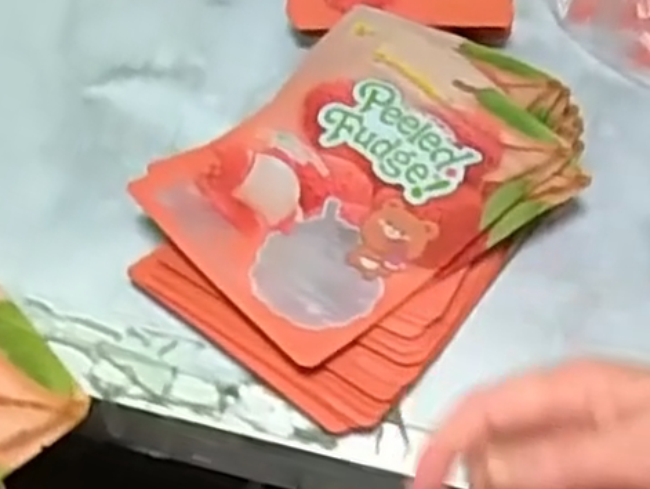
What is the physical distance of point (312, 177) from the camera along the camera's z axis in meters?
0.58

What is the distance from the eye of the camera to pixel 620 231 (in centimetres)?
60.9

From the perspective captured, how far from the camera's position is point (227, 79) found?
0.68 m

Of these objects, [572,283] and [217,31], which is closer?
[572,283]

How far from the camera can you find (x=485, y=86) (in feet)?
2.06

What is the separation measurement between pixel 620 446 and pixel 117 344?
0.28m

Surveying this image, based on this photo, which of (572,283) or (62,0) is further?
(62,0)

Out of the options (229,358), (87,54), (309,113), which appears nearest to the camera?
(229,358)

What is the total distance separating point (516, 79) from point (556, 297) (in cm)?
15.5

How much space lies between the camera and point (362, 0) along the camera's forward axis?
2.267ft

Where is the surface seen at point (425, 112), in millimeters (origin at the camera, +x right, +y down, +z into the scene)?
(62, -81, 606)

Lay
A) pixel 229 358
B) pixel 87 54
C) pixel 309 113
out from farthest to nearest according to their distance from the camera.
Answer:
pixel 87 54
pixel 309 113
pixel 229 358

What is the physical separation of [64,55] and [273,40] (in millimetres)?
146

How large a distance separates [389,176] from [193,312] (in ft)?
0.45

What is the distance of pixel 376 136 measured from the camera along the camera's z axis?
1.948ft

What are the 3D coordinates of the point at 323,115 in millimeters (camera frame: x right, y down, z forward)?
(-1, -78, 601)

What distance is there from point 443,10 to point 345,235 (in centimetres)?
21.1

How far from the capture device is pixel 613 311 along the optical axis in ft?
1.87

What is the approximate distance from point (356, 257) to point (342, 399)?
8.3cm

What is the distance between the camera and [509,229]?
1.852 ft

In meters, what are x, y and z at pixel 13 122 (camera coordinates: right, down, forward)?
(-0.202, -0.080, 0.658)

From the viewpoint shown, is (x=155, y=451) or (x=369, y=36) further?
(x=369, y=36)

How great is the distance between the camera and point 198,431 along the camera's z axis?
525mm
